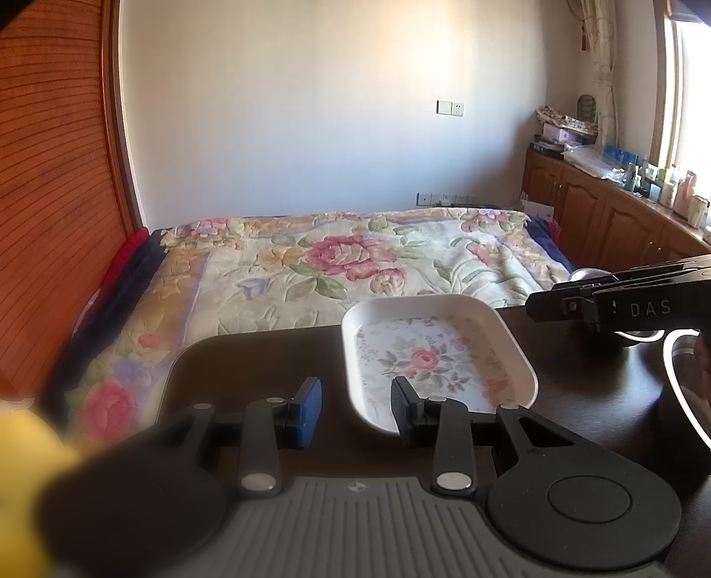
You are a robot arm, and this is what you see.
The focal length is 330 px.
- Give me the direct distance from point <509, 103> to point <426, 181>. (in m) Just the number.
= 0.77
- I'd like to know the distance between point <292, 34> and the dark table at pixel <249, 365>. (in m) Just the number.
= 1.81
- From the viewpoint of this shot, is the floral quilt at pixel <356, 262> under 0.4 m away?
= Nope
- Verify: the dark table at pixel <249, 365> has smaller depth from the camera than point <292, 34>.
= Yep
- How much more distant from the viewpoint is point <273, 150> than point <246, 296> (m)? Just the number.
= 0.87
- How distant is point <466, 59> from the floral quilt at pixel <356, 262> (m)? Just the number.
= 1.53
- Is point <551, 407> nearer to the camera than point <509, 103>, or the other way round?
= point <551, 407>
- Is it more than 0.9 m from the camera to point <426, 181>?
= Yep
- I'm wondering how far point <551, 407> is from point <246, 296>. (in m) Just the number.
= 0.71
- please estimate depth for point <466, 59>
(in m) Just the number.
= 1.43
